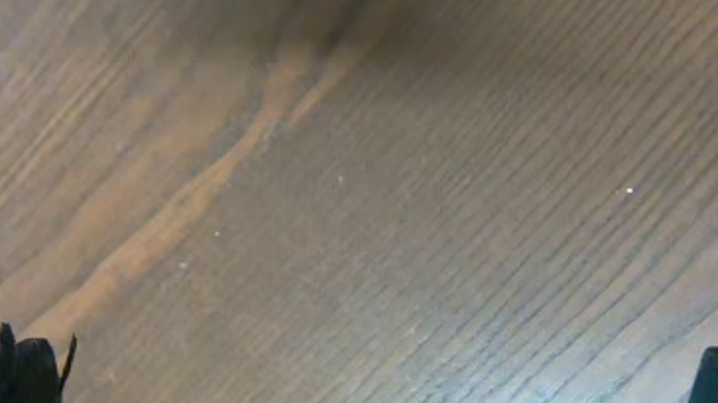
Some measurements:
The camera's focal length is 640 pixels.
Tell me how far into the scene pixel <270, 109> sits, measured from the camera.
10.9 inches
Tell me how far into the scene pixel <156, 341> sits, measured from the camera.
11.4 inches
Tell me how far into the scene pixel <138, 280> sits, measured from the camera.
11.5 inches
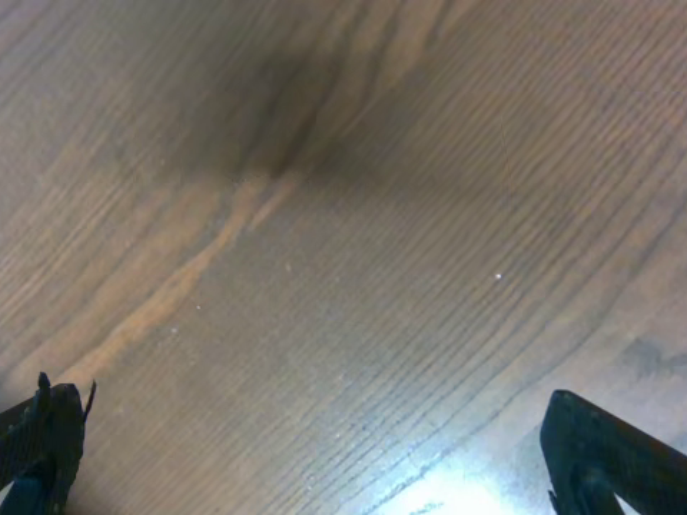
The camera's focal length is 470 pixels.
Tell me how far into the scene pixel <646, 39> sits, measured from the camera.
9.7 inches
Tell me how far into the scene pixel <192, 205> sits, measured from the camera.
11.0 inches
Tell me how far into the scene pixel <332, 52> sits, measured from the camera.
10.7 inches
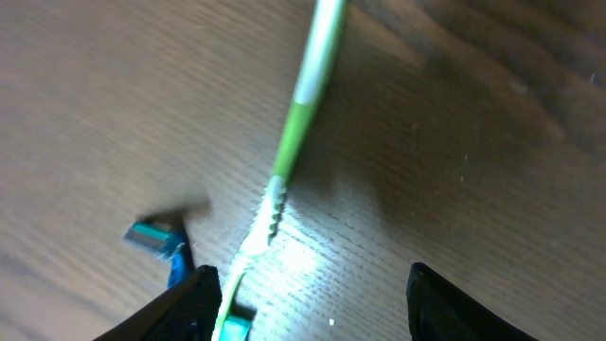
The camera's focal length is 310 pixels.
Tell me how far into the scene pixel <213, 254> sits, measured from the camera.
6.1 inches
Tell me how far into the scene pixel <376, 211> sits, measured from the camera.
5.4 inches
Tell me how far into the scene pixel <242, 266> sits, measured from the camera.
6.1 inches
